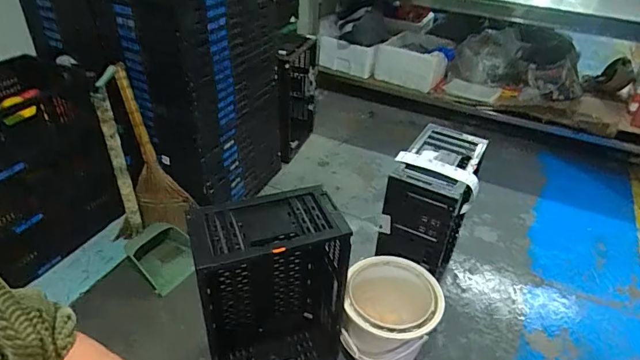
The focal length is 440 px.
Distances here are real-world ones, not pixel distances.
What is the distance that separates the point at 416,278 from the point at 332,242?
360 mm

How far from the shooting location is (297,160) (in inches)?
92.97

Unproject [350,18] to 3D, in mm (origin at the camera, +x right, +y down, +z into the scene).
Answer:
(180, -960, 2598)

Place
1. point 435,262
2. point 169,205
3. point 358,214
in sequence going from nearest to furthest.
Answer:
point 435,262
point 169,205
point 358,214

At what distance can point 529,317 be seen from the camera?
169.1cm

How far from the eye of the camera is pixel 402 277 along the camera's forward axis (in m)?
1.435

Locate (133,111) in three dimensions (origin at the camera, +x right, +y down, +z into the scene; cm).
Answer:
(-69.1, -25.5, 162.1)

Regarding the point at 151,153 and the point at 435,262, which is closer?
the point at 435,262

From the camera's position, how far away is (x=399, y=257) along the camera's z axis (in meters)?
1.482

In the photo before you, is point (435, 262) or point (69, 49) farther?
point (69, 49)

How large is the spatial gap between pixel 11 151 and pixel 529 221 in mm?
2151

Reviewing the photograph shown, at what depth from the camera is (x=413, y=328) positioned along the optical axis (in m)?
1.282

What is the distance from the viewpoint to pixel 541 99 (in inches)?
103.79

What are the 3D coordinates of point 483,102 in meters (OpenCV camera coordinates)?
(0.963, -0.460, 2.577)

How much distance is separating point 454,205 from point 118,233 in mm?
1306

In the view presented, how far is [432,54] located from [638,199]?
1405 mm

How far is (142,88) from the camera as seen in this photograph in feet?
5.173

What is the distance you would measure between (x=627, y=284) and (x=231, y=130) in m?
1.775

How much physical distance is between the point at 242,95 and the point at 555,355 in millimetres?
1509

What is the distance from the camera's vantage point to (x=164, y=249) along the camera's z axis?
5.842ft

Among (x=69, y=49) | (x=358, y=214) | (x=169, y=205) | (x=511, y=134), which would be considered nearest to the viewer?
(x=69, y=49)

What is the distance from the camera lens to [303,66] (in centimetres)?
232.7

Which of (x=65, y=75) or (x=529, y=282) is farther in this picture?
(x=529, y=282)
